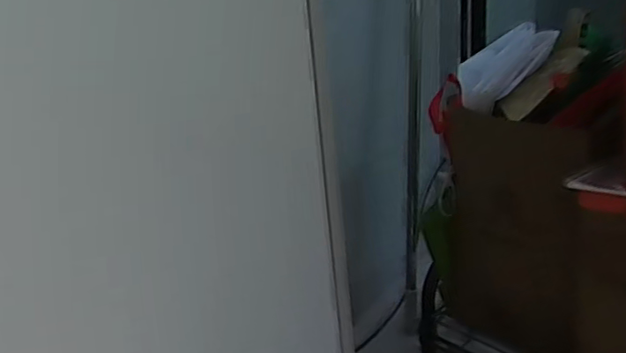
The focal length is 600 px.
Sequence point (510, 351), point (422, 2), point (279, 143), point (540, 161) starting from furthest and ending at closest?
point (422, 2)
point (510, 351)
point (540, 161)
point (279, 143)

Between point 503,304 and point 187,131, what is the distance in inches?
28.56

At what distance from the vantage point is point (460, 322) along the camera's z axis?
1173 mm

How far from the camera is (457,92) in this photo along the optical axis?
3.265 ft

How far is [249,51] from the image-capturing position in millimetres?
519

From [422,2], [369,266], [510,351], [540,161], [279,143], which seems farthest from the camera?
[369,266]

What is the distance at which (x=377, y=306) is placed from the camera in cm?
138.6

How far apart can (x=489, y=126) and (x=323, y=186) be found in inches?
20.81

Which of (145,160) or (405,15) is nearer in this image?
(145,160)

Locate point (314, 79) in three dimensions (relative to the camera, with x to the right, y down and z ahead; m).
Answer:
(0.001, -0.082, 0.512)

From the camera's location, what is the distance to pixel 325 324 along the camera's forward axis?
605 mm

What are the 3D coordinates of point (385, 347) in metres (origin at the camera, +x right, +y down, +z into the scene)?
(0.162, 0.380, 1.346)

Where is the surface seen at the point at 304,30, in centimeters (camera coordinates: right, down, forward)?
(-0.7, -12.0, 49.6)

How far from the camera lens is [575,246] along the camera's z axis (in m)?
0.792

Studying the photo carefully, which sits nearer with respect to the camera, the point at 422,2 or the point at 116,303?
the point at 116,303

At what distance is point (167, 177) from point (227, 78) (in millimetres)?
110

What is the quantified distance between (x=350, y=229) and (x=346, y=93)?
1.045 ft

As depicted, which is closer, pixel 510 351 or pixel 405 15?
pixel 510 351

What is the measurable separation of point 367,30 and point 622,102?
0.621m

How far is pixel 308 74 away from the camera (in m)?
0.509

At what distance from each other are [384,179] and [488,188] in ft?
1.216

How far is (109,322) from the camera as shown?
1.845 feet

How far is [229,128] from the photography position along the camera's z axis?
0.540 m
